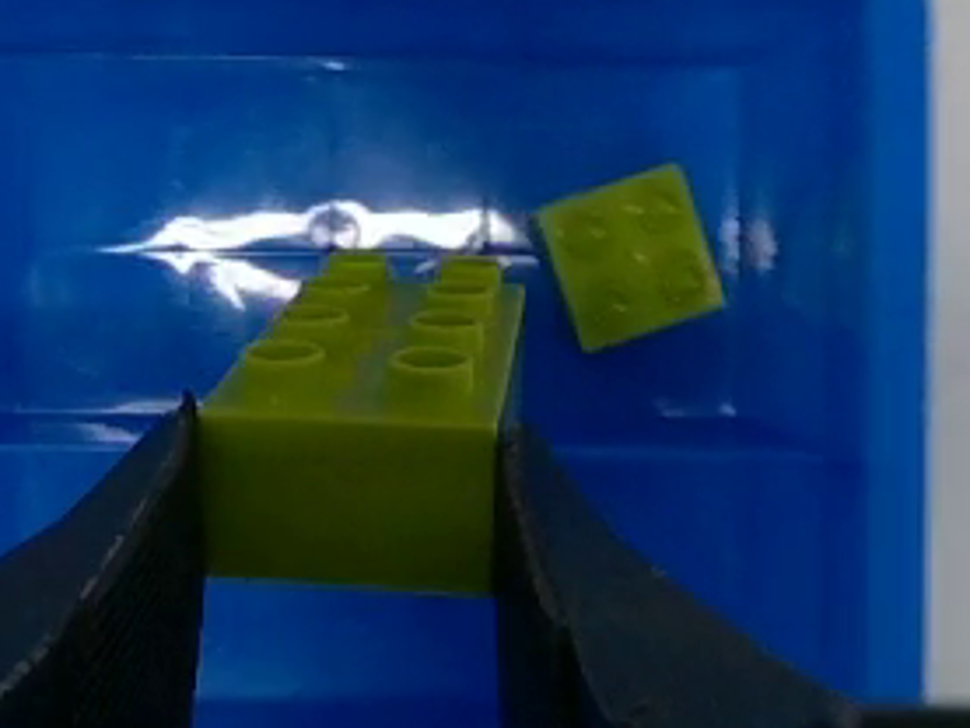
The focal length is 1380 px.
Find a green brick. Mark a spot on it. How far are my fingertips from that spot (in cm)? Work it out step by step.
Where the fingertips would meet: pixel (353, 441), depth ≈ 14.9 cm
Green brick: pixel (348, 453), depth ≈ 13.6 cm
Ahead = object depth − fingertip depth = 13.6 − 14.9 = -1.3 cm
Right of the fingertips ≈ 0.0 cm
Down from the fingertips ≈ 0.0 cm
Distance = √(ahead² + right² + down²) = √((-1.3)² + 0.0² + 0.0²) = 1.3 cm
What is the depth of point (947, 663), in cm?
31.1
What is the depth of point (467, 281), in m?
0.207
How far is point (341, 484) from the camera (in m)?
0.136
